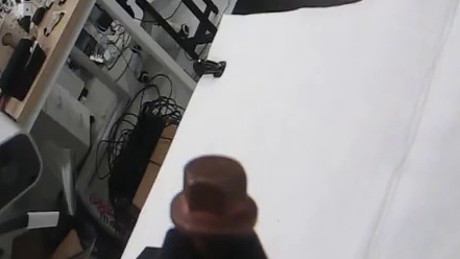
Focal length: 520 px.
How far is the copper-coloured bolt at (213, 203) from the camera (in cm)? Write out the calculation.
Actual size ≈ 1.7 cm
Edges: (213, 233), (215, 155)
Apparent size = √((215 − 213)² + (233 − 155)²) = 78 px
Distance from the camera = focal length × actual size / apparent size = 520 × 1.7 / 78 = 11.3 cm
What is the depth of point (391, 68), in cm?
52.2
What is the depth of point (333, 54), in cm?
59.3
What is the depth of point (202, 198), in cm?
11.7
